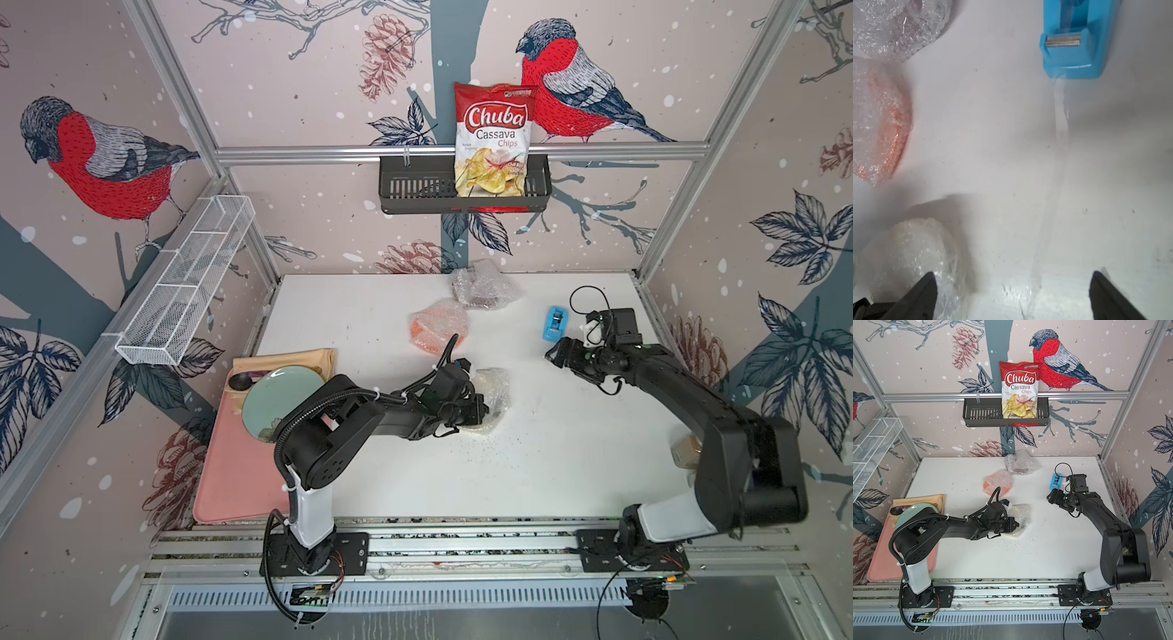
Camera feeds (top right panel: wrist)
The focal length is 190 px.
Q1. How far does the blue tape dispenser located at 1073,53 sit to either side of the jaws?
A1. Right 4.3 centimeters.

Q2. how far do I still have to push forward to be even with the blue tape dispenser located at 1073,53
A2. 10.1 centimeters.

